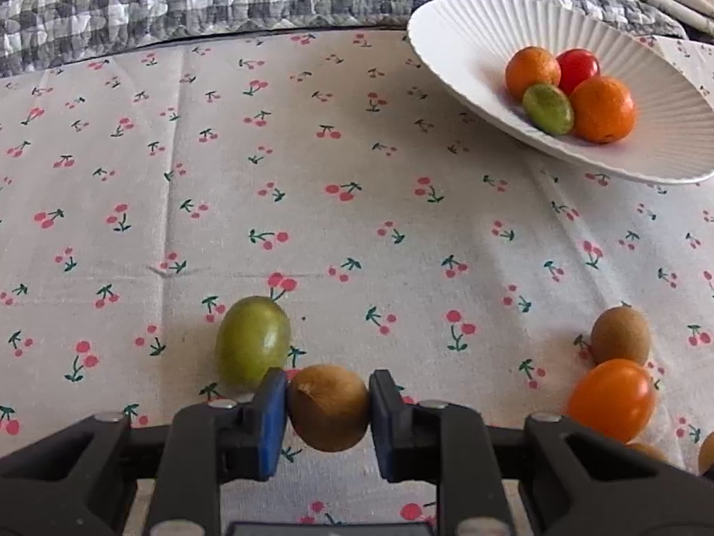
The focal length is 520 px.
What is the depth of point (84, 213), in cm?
24.3
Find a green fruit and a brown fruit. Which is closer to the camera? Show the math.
Green fruit: pixel (253, 352), depth ≈ 17.8 cm
Brown fruit: pixel (328, 407), depth ≈ 13.3 cm
Compare the depths: 13.3 < 17.8
Closer: brown fruit
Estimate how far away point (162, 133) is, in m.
0.29
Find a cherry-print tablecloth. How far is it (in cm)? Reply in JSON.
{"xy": [267, 181], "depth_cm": 26.3}
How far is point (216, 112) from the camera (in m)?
0.30
